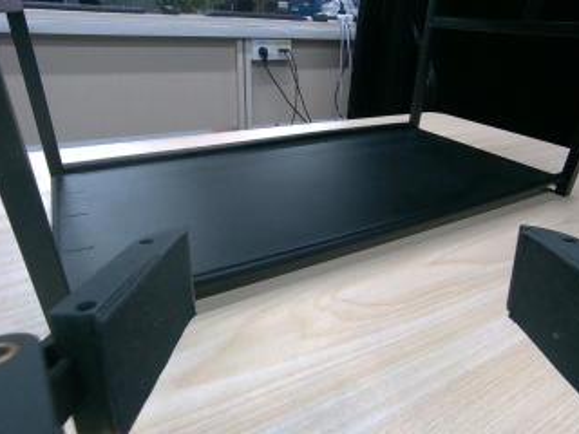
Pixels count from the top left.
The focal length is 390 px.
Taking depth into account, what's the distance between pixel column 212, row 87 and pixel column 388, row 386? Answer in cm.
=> 111.7
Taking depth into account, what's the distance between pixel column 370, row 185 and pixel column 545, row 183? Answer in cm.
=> 11.9
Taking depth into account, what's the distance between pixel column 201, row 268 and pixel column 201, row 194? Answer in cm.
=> 7.6
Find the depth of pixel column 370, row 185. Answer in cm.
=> 24.5
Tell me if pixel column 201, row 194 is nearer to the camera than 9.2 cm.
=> No.
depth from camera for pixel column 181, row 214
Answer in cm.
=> 20.5
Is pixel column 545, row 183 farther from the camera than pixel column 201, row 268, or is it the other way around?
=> pixel column 545, row 183
